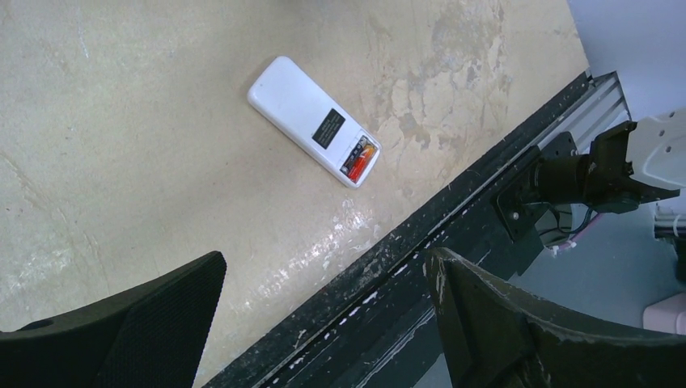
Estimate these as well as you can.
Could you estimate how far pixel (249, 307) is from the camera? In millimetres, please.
294

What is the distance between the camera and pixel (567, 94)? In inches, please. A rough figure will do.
21

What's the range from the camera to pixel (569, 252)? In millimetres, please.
509

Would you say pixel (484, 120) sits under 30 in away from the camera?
yes

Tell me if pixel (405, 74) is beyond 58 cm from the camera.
no

